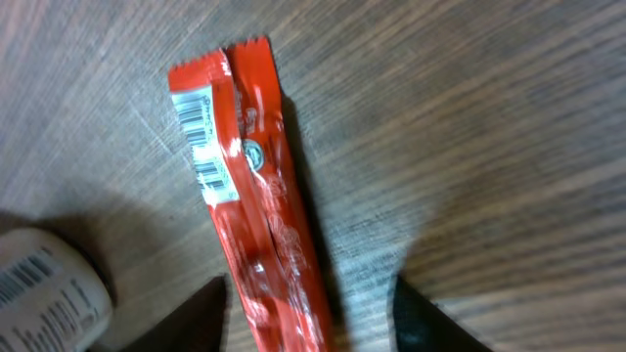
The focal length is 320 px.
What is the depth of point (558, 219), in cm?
7.6
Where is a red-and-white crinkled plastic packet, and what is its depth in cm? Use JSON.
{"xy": [225, 89], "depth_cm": 8.2}
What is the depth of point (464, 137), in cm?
7.5
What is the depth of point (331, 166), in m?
0.091
